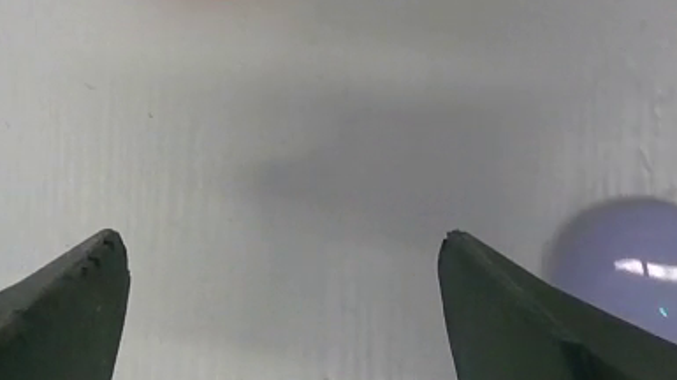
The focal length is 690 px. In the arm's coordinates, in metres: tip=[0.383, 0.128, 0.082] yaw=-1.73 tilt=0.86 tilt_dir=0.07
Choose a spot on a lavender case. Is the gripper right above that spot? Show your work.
Lavender case: pixel (656, 275)
Going straight down, the gripper lands at: (339, 213)
Error right in the image ≈ 0.087 m
Error up in the image ≈ -0.012 m
Image right, in the arm's axes = (cos(yaw), sin(yaw)) = (cos(-1.73), sin(-1.73)) = (-0.159, -0.987)
Image up, in the arm's axes = (-sin(yaw), cos(yaw)) = (0.987, -0.159)
Move = error right × image right + error up × image up = 0.087 × (-0.159, -0.987) + (-0.012) × (0.987, -0.159) = (-0.026, -0.084) m
Goal = tip + move = (0.383, 0.128) + (-0.026, -0.084) = (0.357, 0.044) m
Length of the move = √((-0.026)² + (-0.084)²) = 0.088 m
Lined up (within 0.02 m)? 0.088 ≥ 0.02, so no
